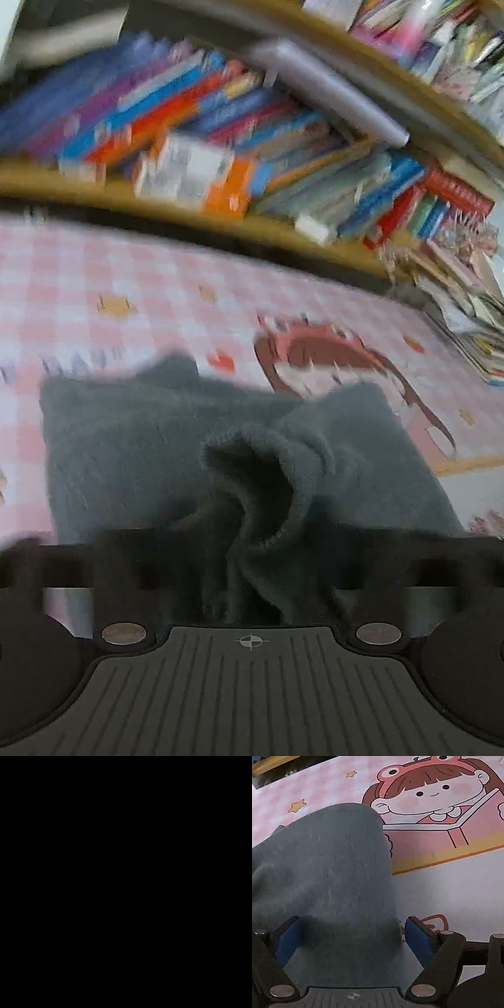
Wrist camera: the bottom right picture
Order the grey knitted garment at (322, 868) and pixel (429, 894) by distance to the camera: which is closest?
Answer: The grey knitted garment at (322, 868) is closest.
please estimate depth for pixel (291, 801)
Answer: The camera is 40.2 centimetres from pixel (291, 801).
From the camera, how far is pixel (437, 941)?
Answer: It's roughly 10.0 centimetres from the lens.
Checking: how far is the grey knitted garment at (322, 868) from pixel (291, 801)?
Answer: I'd say 31.5 centimetres.
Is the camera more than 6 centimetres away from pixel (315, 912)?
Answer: Yes.
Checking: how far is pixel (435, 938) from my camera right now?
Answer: It's 10.1 centimetres away.
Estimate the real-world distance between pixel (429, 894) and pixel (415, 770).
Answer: Estimated: 21.8 centimetres.
